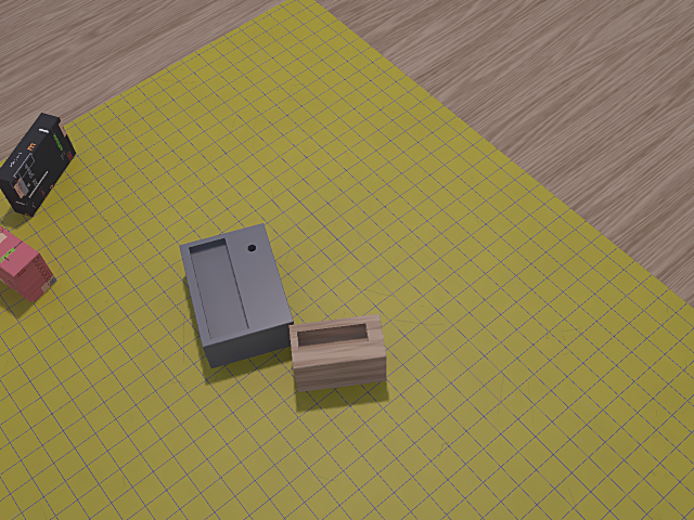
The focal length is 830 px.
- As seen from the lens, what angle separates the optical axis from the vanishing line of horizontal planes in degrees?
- 57°.
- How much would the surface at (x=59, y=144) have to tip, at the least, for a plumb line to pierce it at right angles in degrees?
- 90°.
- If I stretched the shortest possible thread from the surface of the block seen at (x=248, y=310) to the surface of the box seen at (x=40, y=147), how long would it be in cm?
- 17 centimeters.
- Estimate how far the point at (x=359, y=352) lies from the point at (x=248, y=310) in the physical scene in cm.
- 10 centimeters.
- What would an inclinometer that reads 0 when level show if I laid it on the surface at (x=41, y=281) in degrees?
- 90°.
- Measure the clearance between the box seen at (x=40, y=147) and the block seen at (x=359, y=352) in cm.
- 30 centimeters.
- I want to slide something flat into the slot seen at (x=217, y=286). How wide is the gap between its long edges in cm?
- 3 centimeters.
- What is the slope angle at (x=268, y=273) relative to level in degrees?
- 0°.
